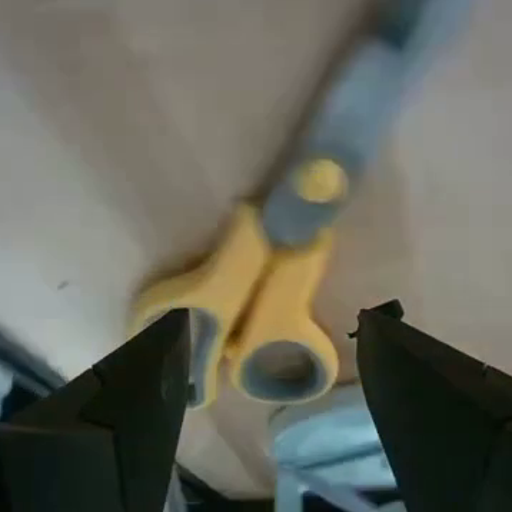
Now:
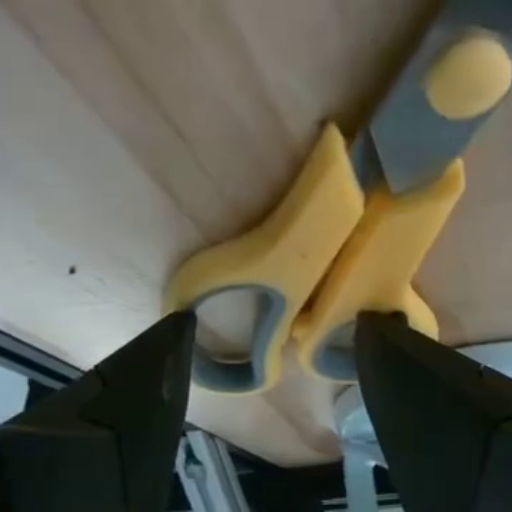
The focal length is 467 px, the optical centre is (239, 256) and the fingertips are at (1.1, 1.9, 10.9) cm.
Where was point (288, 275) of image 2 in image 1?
[219, 303]
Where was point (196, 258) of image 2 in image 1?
[156, 284]
